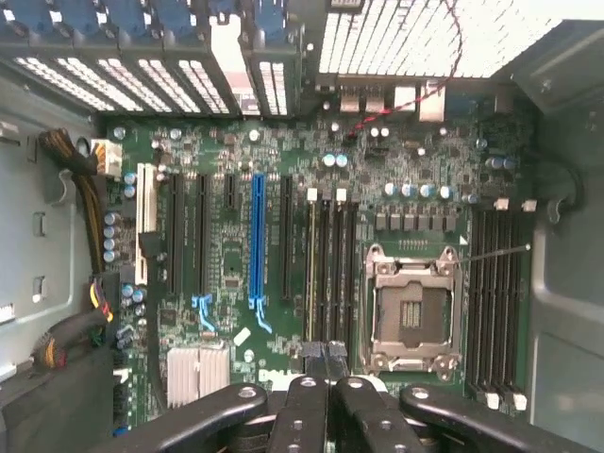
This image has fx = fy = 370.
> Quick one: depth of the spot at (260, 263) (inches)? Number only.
10.6
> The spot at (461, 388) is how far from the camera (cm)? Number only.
28.3
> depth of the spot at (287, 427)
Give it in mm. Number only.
82
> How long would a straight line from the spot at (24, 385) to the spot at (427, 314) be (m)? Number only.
0.253
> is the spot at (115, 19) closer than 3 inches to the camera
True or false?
False
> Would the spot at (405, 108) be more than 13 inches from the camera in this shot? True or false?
False
